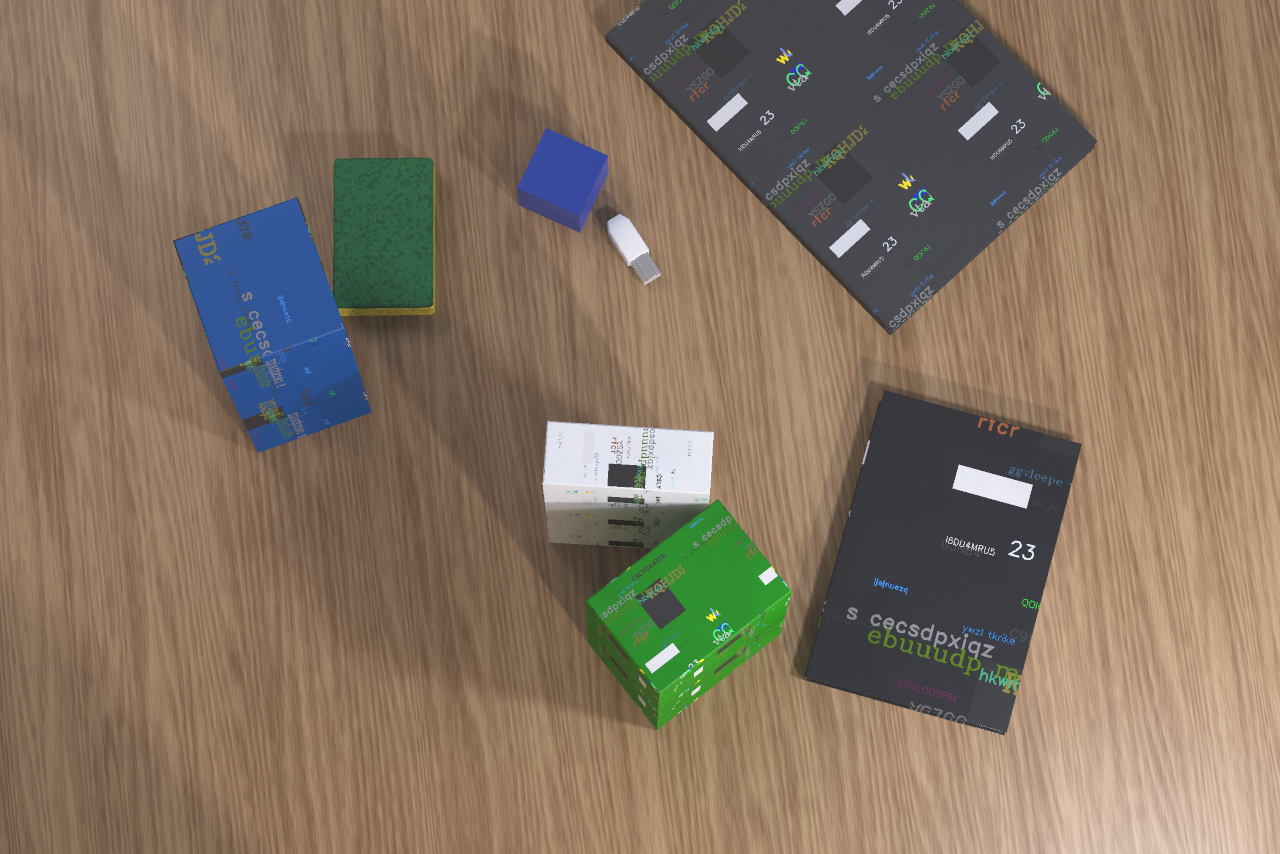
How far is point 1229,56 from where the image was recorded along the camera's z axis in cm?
227.3

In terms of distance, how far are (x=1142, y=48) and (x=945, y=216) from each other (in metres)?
0.162

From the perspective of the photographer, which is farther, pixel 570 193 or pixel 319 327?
pixel 570 193

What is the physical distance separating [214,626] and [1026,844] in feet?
1.587

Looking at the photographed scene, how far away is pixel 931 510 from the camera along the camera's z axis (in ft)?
7.227

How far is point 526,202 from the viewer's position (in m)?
2.238

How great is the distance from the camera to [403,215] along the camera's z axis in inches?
87.61

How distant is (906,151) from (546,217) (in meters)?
0.216

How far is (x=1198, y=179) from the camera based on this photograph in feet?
7.408

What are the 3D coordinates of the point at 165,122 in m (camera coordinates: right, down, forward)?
(-0.282, -0.181, 2.263)

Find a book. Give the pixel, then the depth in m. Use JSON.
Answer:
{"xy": [862, 128], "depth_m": 2.250}

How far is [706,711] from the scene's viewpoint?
2193 mm

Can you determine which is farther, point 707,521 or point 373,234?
point 373,234

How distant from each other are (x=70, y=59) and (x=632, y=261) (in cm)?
35.8

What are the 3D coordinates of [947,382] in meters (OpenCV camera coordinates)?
(0.180, -0.026, 2.233)

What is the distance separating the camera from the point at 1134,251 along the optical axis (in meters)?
2.249

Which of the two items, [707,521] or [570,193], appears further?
[570,193]

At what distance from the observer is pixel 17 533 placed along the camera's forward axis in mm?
2213
